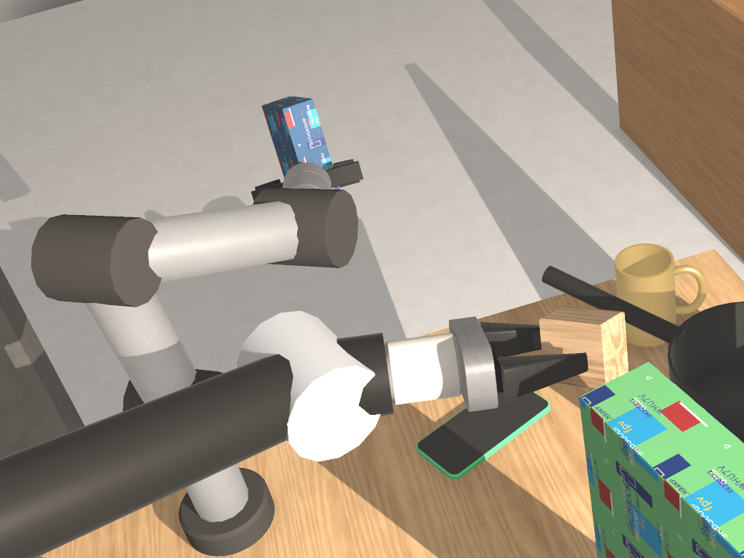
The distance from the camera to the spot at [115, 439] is 72 centimetres.
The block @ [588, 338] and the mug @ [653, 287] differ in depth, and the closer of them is the block.
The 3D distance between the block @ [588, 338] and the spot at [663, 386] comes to 11 centimetres.
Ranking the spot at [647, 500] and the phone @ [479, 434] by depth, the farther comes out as the phone @ [479, 434].
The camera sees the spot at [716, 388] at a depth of 114 centimetres.
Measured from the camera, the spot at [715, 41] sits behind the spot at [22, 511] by 156 centimetres.
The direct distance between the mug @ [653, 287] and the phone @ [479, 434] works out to 26 centimetres.
